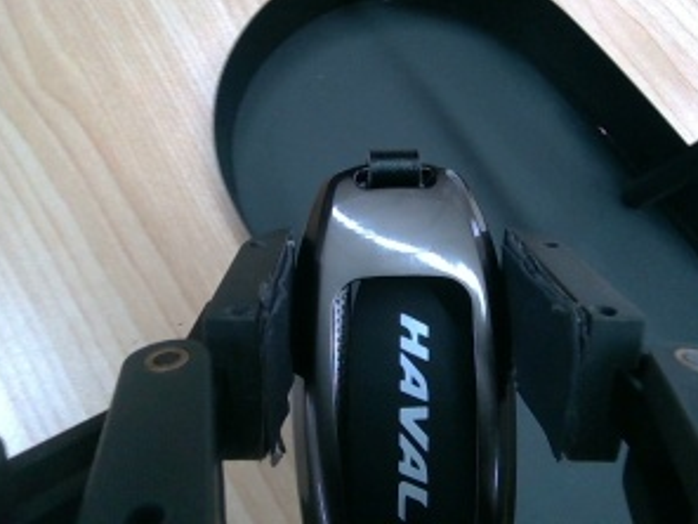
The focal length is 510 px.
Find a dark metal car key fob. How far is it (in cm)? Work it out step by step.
Location: (402, 397)
Endpoints: (298, 337), (498, 337)
Size in the image = 498 - 298 = 200 px
True size ≈ 3.4 cm
Depth = focal length · true size / size in the image = 510 · 3.4 / 200 = 8.7 cm
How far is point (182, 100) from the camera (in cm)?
22.4
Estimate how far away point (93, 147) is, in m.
0.218
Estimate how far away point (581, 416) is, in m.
0.072
